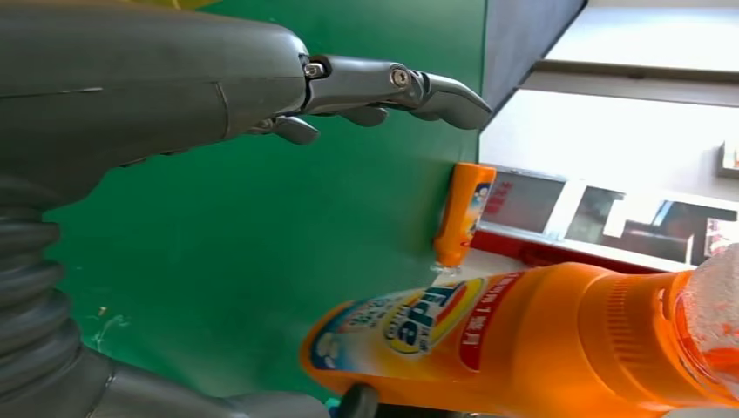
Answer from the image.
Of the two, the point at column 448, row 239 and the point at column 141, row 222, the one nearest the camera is the point at column 141, row 222.
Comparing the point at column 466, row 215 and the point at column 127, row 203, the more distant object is the point at column 466, row 215.
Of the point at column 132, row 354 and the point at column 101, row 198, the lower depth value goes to the point at column 101, row 198.
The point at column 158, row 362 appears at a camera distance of 29.1 centimetres.
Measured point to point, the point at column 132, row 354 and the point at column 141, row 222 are 10.3 centimetres apart.
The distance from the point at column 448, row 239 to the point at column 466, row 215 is 5.0 centimetres.
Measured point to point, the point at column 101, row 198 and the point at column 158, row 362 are 14.4 centimetres apart.
